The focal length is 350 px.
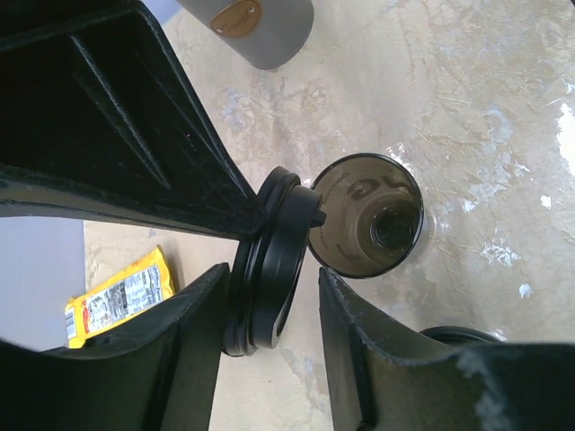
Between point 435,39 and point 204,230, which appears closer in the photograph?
point 204,230

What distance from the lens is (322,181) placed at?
0.884 ft

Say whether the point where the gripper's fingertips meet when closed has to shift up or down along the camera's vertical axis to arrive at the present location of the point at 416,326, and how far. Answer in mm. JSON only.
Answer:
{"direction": "down", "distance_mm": 69}

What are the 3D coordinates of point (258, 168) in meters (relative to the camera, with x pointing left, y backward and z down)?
(0.042, -0.420, -0.060)

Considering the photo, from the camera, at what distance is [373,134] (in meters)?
0.349

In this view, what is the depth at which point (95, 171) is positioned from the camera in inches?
3.97

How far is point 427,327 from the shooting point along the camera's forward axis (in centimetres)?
29.7

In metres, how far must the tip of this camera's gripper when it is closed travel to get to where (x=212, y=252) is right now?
0.305

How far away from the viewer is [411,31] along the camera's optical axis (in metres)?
0.344

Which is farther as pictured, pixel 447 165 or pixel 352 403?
pixel 447 165

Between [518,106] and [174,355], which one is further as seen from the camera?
[518,106]

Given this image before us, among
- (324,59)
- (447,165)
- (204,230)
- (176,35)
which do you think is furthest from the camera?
(176,35)

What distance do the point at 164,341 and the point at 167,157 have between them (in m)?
0.061

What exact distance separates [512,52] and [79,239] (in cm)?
65.8

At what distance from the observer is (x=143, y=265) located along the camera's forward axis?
0.462 metres

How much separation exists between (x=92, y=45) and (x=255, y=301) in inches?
3.83

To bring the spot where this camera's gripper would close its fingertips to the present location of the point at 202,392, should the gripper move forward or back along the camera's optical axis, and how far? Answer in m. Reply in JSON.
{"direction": "back", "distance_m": 0.049}

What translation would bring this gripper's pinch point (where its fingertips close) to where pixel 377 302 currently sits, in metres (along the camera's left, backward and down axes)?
(-0.086, -0.174, 0.053)

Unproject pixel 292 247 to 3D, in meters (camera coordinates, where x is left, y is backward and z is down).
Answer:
(0.000, -0.131, 0.011)

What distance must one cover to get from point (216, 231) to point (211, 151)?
28mm

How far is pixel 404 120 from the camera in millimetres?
335

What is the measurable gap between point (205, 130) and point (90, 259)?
568mm

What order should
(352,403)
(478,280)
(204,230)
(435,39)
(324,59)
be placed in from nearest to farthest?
(352,403) → (204,230) → (478,280) → (435,39) → (324,59)

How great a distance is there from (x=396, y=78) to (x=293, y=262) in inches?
11.18

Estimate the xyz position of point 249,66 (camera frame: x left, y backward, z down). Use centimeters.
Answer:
(5.7, -45.4, -19.7)

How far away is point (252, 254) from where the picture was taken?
5.14 inches

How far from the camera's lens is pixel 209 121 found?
118mm
